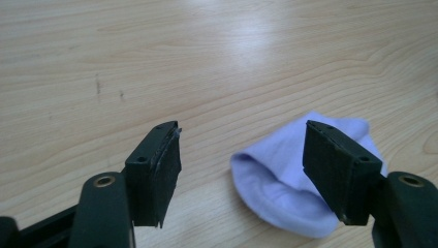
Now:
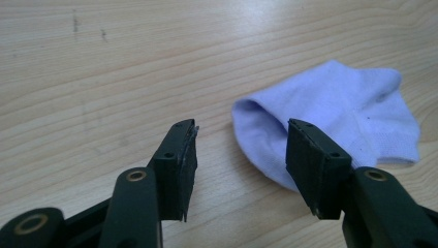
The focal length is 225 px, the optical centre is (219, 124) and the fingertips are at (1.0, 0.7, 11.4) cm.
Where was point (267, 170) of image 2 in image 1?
[260, 211]
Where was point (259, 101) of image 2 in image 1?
[252, 154]
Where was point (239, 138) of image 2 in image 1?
[236, 184]
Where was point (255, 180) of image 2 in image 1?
[251, 219]
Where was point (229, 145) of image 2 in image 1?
[229, 189]
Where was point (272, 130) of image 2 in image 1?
[264, 176]
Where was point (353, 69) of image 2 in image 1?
[329, 118]
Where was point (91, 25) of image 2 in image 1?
[111, 87]
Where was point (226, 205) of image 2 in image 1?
[228, 242]
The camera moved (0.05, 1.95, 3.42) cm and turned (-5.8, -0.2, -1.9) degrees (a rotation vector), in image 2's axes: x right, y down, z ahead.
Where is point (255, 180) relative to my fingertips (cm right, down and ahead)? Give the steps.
Same point in image 1: (251, 219)
Lens distortion: small
Without the rotation = (251, 219) rotated by (5.8, 0.2, 1.9) degrees = (248, 194)
Parallax in y = 194 − 180 = 14 px
Pixels from centre = 194 − 124 = 70 px
Depth = (focal length × move down − pixels from centre × move ahead) / parallax = (225 × 1.95 − 70 × 3.42) / 14 = (438.75 − 239.4) / 14 = 199.35 / 14 = 14.2 cm
Right of the camera = (x − centre x) × depth / focal length = (255 − 219) × 14.2 / 225 = 2.3 cm
Down from the camera = (y − centre y) × depth / focal length = (180 − 124) × 14.2 / 225 = 3.5 cm
Offset = (right, down, depth) − fingertips = (2.3, 3.5, 14.2) − (1.0, 0.7, 11.4) = (1.3, 2.8, 2.8) cm
Would closing now pinch that exact spot? no
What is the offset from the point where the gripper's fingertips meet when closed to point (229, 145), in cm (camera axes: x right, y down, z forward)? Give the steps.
Same point in image 1: (229, 189)
Lens distortion: small
Without the rotation = (229, 189) rotated by (5.8, 0.2, 1.9) degrees = (228, 165)
Parallax in y = 165 − 145 = 20 px
Pixels from centre = 165 − 124 = 41 px
Depth = (focal length × move down − pixels from centre × move ahead) / parallax = (225 × 1.95 − 41 × 3.42) / 20 = (438.75 − 140.22) / 20 = 298.53 / 20 = 14.9 cm
Right of the camera = (x − centre x) × depth / focal length = (229 − 219) × 14.9 / 225 = 0.7 cm
Down from the camera = (y − centre y) × depth / focal length = (145 − 124) × 14.9 / 225 = 1.4 cm
Offset = (right, down, depth) − fingertips = (0.7, 1.4, 14.9) − (1.0, 0.7, 11.4) = (-0.3, 0.7, 3.5) cm
Would closing now pinch that exact spot? no
